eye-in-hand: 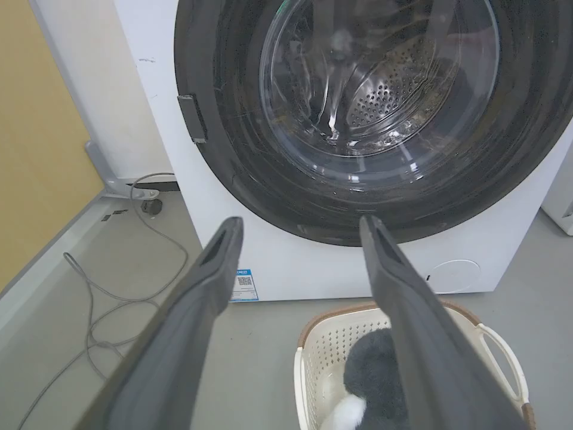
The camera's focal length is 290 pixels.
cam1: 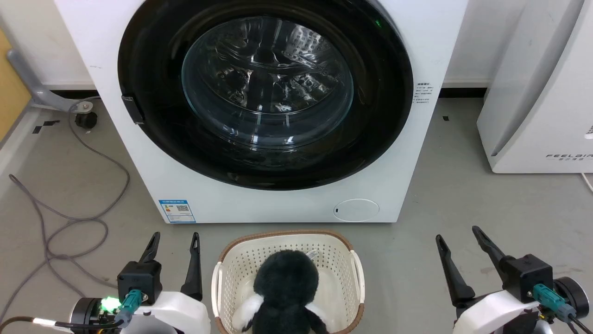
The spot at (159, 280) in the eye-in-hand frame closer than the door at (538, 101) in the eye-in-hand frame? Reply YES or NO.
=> NO
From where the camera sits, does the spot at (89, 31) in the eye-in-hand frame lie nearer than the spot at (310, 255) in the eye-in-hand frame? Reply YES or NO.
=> NO
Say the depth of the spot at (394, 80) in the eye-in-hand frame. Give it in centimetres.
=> The scene depth at the spot at (394, 80) in the eye-in-hand frame is 40.0 cm.
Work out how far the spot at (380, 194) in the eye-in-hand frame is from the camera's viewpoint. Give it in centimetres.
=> The spot at (380, 194) in the eye-in-hand frame sits 44.2 cm from the camera.
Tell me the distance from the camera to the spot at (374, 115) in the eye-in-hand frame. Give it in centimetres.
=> The scene depth at the spot at (374, 115) in the eye-in-hand frame is 43.3 cm.
